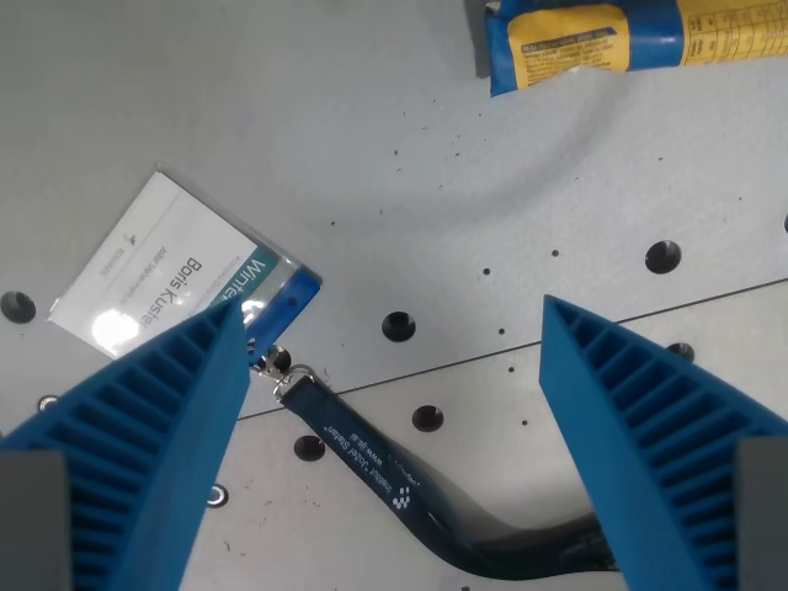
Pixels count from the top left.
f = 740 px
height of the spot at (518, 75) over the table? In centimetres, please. 2.4 cm
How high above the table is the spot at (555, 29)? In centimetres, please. 2.9 cm
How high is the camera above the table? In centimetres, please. 35.7 cm
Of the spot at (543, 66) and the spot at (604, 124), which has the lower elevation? The spot at (604, 124)
